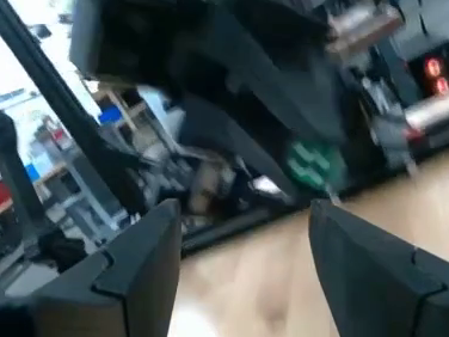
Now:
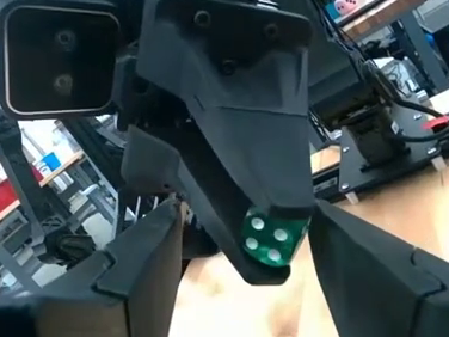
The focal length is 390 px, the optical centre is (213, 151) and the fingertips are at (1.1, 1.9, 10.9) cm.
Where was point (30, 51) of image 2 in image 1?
[114, 31]
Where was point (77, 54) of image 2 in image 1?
[146, 36]
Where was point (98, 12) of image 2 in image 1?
[165, 6]
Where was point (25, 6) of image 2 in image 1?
out of view
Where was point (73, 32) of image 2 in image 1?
[145, 20]
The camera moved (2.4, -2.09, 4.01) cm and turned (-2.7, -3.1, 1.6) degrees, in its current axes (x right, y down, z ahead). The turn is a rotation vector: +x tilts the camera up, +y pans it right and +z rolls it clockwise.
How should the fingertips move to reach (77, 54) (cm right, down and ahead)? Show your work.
Match in image 1: (146, 36)
Lens distortion: small
With the camera's turn undone = (146, 36) rotated by (2.7, 3.1, -1.6) degrees = (163, 18)
Parallax in x = 163 - 77 = 86 px
Pixels from centre = 163 - 213 = -50 px
Depth = (focal length * move right - pixels from centre * move ahead) / parallax = (390 * 2.4 - (-50) * 4.01) / 86 = (936 - (-200.5)) / 86 = 1136.5 / 86 = 13.2 cm
Right of the camera = (x - centre x) * depth / focal length = (77 - 213) * 13.2 / 390 = -4.6 cm
Down from the camera = (y - centre y) * depth / focal length = (54 - 151) * 13.2 / 390 = -3.3 cm
From the fingertips = (right, down, depth) - fingertips = (-4.6, -3.3, 13.2) - (1.1, 1.9, 10.9) = (-5.7, -5.2, 2.3) cm
Between the fingers? no
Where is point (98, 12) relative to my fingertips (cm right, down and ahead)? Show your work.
Match in image 1: (165, 6)
Lens distortion: small
With the camera's turn undone = (165, 6) rotated by (2.7, 3.1, -1.6) degrees = (181, -13)
Parallax in x = 181 - 98 = 83 px
Pixels from centre = 181 - 213 = -32 px
Depth = (focal length * move right - pixels from centre * move ahead) / parallax = (390 * 2.4 - (-32) * 4.01) / 83 = (936 - (-128.32)) / 83 = 1064.32 / 83 = 12.8 cm
Right of the camera = (x - centre x) * depth / focal length = (98 - 213) * 12.8 / 390 = -3.8 cm
Down from the camera = (y - centre y) * depth / focal length = (12 - 151) * 12.8 / 390 = -4.6 cm
From the fingertips = (right, down, depth) - fingertips = (-3.8, -4.6, 12.8) - (1.1, 1.9, 10.9) = (-4.9, -6.5, 1.9) cm
Between the fingers? no
